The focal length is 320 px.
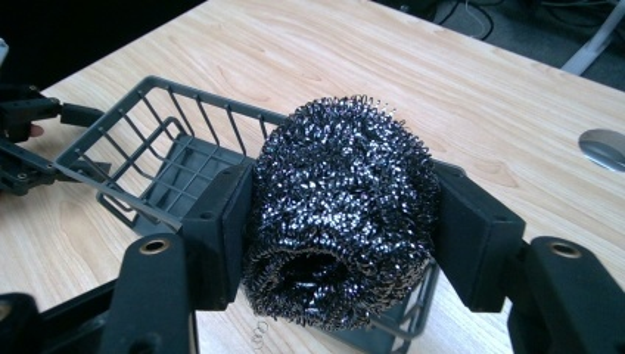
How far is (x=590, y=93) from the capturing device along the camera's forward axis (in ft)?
1.063

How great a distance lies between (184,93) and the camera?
23.2cm

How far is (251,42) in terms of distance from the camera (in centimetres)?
43.1

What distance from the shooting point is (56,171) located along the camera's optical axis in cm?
27.6

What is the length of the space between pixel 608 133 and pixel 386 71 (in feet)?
0.719

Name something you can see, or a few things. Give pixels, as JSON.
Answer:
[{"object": "dark steel-wool scourer", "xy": [339, 214]}, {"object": "basket", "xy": [155, 148]}]

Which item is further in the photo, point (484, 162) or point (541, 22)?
point (541, 22)

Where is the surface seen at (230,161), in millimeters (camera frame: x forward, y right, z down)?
(268, -68, -13)

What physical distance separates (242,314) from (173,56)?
0.353 metres

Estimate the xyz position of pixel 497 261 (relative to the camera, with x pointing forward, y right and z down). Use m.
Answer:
(0.069, 0.040, 0.018)

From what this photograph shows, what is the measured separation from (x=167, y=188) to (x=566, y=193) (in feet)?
1.087

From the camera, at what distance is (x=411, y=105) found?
1.110 feet

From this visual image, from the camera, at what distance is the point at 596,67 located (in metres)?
1.177

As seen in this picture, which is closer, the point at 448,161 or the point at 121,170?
the point at 121,170

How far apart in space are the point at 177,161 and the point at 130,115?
0.147 m

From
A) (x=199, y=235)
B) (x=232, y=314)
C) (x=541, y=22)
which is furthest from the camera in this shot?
(x=541, y=22)

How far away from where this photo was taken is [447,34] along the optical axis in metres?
0.400

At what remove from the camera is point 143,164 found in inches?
12.95
